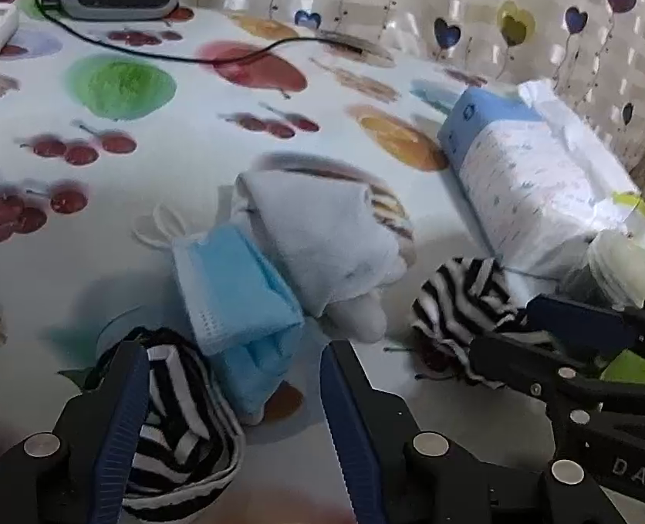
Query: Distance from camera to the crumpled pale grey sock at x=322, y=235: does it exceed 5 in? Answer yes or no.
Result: Yes.
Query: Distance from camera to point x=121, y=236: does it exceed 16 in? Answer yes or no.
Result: No.
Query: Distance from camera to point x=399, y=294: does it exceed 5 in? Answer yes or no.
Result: Yes.
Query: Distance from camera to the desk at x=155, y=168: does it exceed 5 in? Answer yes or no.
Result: Yes.
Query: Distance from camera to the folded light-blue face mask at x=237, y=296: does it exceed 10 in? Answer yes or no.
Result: No.
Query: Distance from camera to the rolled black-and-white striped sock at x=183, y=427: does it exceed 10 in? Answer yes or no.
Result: No.
